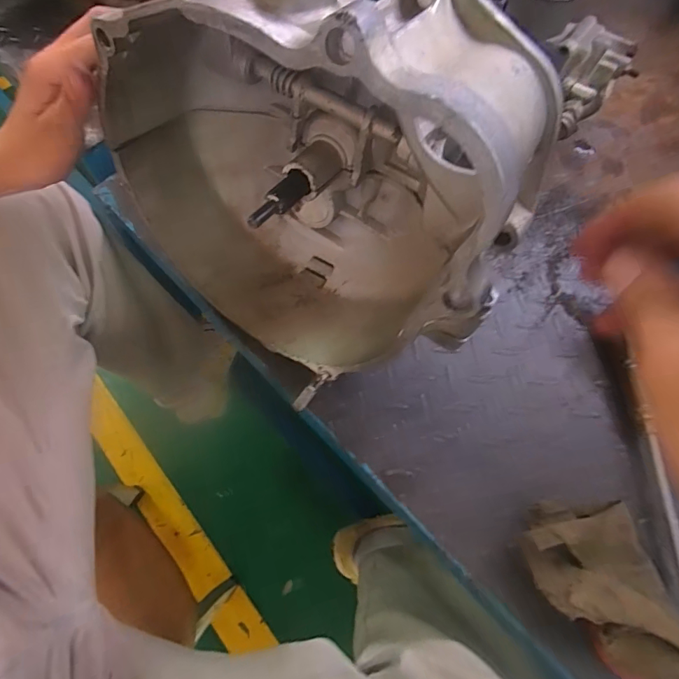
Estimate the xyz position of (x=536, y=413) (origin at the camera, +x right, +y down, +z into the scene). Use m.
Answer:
(0.167, 0.061, 0.404)

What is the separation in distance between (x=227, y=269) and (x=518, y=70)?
11.37 inches

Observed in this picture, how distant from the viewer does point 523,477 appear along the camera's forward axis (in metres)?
0.38

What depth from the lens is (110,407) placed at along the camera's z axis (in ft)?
3.30

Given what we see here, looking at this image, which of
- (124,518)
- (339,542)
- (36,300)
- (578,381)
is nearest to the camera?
(36,300)

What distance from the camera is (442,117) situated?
0.15 m

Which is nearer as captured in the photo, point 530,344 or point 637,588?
point 637,588

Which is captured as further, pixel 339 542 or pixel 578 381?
pixel 339 542

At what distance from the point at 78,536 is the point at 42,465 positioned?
0.09 m

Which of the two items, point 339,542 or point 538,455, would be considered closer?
point 538,455

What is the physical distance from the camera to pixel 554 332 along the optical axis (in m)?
0.44

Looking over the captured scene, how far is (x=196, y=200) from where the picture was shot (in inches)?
14.98

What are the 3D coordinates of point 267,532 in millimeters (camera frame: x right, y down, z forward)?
(-166, 416, 974)

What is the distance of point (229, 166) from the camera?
387 millimetres

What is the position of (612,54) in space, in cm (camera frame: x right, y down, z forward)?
(27.3, -29.2, 44.8)

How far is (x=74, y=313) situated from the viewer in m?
0.42

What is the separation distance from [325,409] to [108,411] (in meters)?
0.83

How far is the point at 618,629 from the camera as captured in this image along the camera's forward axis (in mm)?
322

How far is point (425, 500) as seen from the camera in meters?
0.37

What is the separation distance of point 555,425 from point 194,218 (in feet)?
1.21

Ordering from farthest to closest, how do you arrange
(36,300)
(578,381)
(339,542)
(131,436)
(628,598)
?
(131,436) → (339,542) → (578,381) → (36,300) → (628,598)

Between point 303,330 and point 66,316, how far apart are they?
0.24 meters

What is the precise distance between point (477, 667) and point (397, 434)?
0.525 ft
